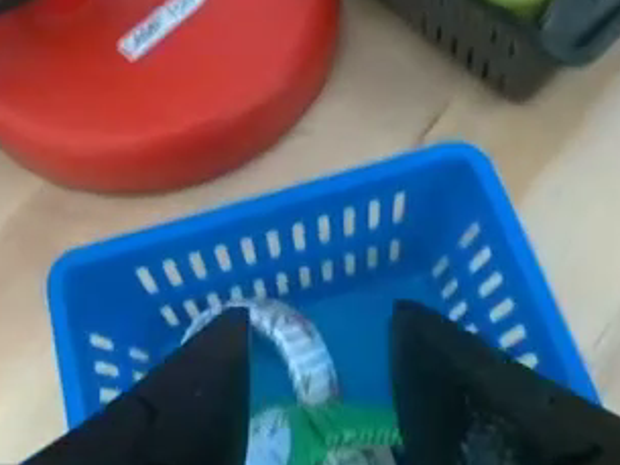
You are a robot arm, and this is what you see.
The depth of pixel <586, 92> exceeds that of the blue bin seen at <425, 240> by 41 millimeters.
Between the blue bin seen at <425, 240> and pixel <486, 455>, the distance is 126 millimeters.
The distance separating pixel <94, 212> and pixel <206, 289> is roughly 64 millimeters.
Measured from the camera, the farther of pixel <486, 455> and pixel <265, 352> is pixel <265, 352>.
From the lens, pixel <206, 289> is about 186 millimeters away.
